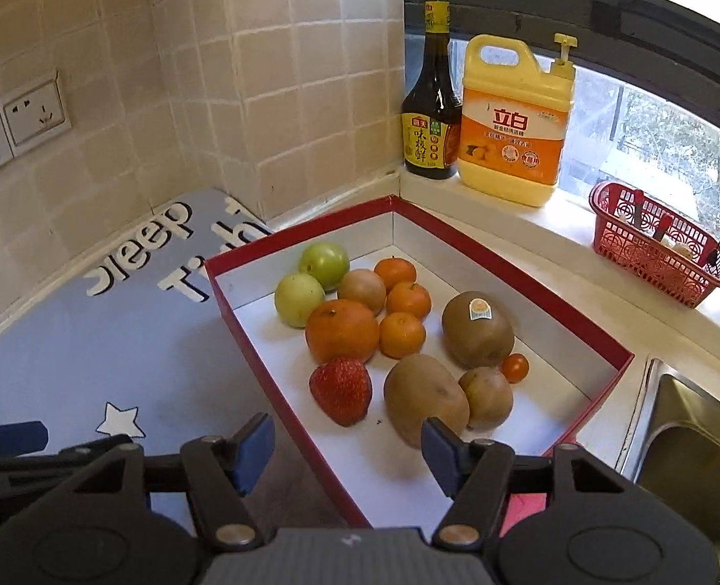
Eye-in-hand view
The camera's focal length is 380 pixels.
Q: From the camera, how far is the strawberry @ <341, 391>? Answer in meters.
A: Around 0.254 m.
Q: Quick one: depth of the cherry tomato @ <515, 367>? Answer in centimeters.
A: It's roughly 27.9 cm from the lens.
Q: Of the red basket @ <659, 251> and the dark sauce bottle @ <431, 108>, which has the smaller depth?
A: The red basket is nearer the lens.
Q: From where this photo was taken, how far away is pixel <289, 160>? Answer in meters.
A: That's 0.422 m.
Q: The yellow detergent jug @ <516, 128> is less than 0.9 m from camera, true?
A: yep
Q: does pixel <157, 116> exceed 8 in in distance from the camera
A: yep
